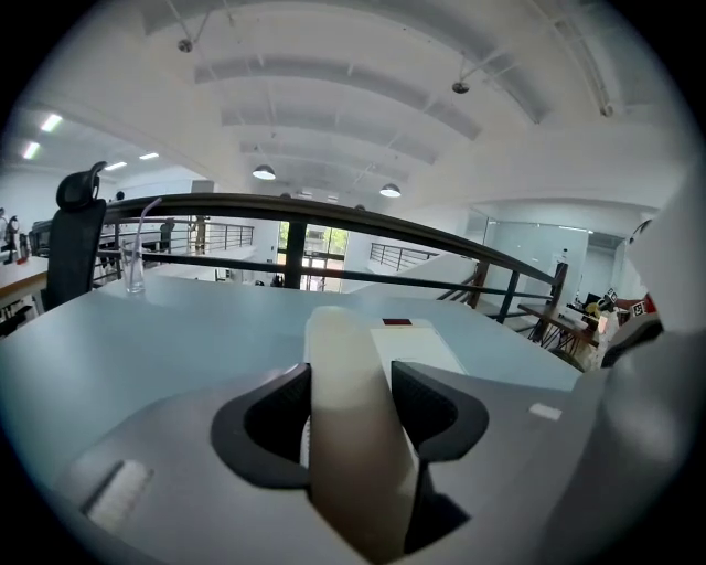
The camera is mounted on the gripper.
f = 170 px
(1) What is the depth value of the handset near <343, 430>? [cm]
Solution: Approximately 6.9cm.
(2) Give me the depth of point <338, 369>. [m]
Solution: Approximately 0.095m.
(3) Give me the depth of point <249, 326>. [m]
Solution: Approximately 0.255m.
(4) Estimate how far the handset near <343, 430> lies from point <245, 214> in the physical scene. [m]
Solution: Approximately 0.607m.
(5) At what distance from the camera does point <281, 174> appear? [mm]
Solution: Approximately 5063mm.
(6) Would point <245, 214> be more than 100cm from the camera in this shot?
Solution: No.
